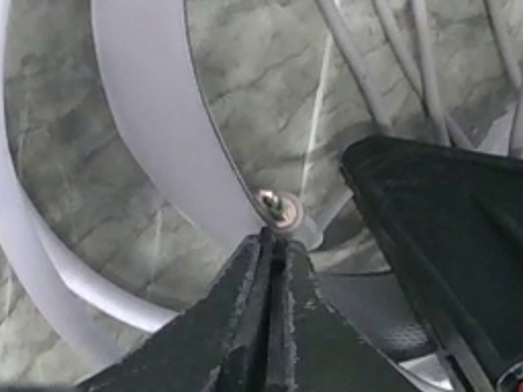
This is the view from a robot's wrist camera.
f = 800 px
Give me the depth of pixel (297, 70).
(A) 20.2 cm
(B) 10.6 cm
A
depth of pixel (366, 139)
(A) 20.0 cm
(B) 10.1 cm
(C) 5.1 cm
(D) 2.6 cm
A
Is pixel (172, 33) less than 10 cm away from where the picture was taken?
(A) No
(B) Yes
A
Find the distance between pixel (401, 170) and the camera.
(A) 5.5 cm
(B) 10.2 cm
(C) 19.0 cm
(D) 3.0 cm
C
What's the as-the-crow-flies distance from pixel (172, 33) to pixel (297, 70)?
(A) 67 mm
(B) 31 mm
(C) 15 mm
A
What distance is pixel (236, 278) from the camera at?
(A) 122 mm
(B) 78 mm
A
